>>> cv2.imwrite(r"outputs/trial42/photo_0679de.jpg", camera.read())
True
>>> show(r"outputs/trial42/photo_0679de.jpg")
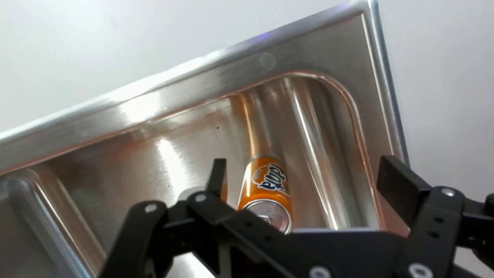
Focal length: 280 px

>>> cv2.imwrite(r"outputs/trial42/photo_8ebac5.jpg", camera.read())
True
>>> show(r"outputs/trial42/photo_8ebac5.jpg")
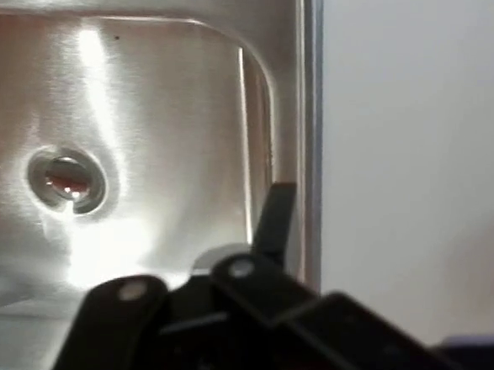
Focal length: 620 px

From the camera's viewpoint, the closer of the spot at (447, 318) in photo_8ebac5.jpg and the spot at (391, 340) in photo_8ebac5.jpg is the spot at (391, 340) in photo_8ebac5.jpg.
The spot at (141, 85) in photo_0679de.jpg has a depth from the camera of 22.2 centimeters.
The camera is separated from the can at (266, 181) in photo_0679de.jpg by 30.0 centimeters.
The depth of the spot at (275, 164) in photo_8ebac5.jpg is 38.9 centimeters.
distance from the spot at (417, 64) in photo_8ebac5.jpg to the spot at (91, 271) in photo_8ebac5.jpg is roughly 31.0 centimeters
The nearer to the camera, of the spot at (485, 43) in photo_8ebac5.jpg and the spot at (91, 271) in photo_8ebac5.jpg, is the spot at (485, 43) in photo_8ebac5.jpg.
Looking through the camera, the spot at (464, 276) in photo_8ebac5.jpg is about 40.5 centimeters away.
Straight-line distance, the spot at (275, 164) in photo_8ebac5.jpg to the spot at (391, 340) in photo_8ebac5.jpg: 30.2 centimeters.
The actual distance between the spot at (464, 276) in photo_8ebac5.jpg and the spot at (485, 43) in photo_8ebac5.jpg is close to 16.2 centimeters.
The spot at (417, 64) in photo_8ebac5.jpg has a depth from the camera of 34.4 centimeters.
